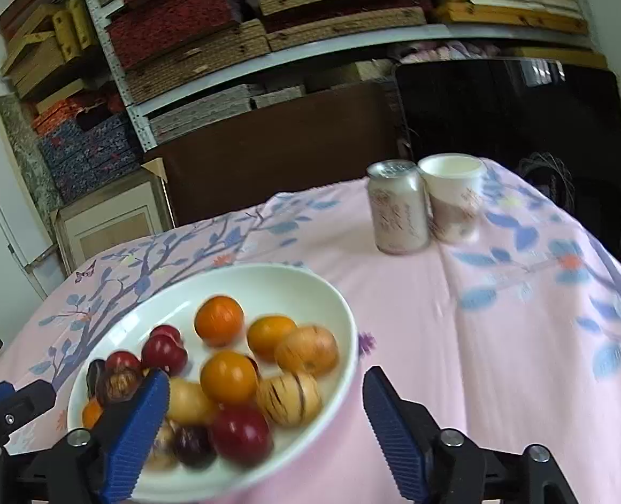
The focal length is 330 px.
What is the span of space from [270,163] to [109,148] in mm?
731

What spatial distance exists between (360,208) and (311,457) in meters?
0.36

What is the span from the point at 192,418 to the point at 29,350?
38.7cm

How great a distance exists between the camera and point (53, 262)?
121.7cm

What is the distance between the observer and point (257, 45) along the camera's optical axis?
3.049 feet

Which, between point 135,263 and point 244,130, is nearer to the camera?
point 135,263

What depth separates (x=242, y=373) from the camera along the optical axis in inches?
7.58

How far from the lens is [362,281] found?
0.33m

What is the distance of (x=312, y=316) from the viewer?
0.28 meters

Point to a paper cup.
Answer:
(453,195)

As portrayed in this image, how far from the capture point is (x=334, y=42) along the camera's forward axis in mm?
930

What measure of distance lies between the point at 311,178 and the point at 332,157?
0.10 meters

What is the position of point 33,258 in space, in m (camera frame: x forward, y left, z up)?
(1.096, 1.232, 0.006)

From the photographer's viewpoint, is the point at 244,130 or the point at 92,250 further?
the point at 92,250

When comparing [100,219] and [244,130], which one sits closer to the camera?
[244,130]

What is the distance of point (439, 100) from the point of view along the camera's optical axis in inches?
34.85

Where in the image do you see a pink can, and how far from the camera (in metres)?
(399, 209), 0.330 metres

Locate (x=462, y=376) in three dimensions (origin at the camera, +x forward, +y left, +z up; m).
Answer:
(0.204, -0.111, -0.084)

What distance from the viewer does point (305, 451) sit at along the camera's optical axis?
18.5 centimetres
